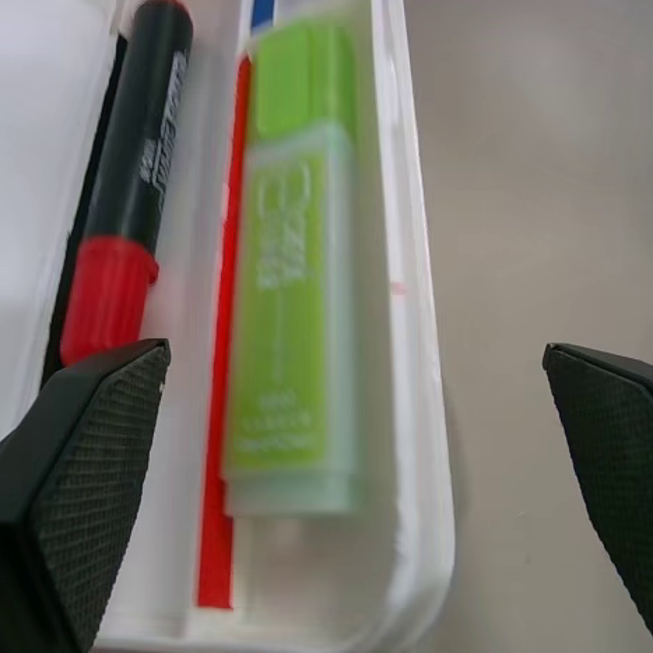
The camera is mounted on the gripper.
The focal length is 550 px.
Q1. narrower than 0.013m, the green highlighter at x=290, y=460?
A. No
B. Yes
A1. A.

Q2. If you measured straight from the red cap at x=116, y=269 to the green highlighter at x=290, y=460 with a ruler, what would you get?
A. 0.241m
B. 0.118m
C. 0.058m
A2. C.

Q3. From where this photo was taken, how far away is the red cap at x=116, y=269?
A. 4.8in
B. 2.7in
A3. A.

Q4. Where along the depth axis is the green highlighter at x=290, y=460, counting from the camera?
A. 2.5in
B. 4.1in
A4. B.

